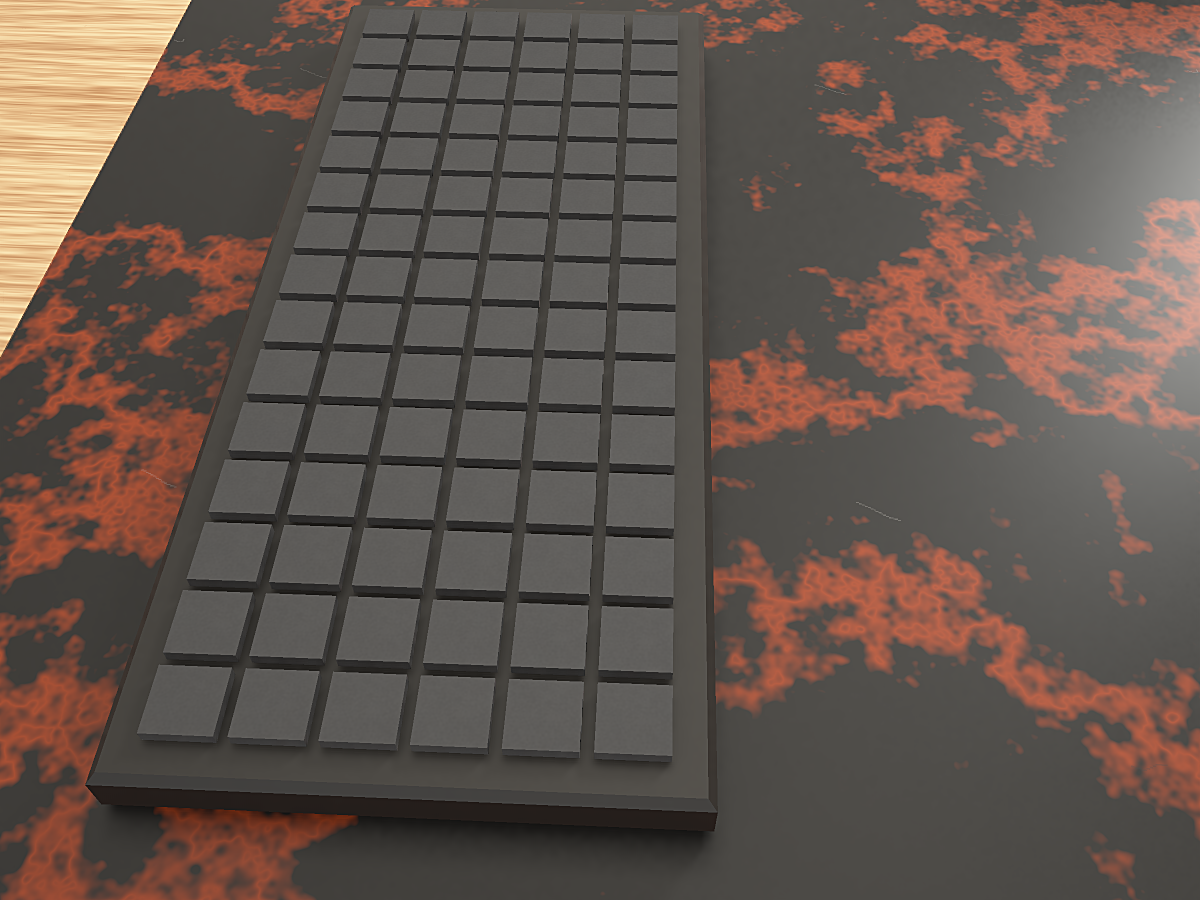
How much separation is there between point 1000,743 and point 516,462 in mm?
129

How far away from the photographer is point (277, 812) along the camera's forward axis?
24.8 cm

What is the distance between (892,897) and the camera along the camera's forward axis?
0.236 metres

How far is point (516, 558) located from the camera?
27.2 cm

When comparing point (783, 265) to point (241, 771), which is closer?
point (241, 771)

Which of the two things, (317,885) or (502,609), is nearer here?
(317,885)

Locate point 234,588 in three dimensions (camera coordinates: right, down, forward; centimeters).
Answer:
(-8.4, 3.2, 26.7)

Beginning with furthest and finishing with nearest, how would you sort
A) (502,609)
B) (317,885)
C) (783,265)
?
(783,265) → (502,609) → (317,885)

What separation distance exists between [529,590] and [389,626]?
0.032 m

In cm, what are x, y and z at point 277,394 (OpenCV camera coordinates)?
(-8.4, -1.4, 30.1)

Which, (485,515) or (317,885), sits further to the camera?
(485,515)

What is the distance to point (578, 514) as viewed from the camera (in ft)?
0.906

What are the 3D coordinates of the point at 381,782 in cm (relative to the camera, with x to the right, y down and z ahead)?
(-4.5, 6.8, 23.7)

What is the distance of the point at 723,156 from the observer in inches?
15.42

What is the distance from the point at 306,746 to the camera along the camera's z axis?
0.795ft

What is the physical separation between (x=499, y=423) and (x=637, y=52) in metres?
0.173

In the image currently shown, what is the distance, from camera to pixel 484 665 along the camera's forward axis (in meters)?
0.251

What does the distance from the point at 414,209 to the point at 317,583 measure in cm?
13.3

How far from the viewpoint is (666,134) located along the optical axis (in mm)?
371

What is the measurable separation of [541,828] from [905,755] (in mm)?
81

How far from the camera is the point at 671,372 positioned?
1.002 feet

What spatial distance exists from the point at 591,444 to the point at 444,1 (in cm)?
24.7

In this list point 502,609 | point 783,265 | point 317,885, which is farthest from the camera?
point 783,265
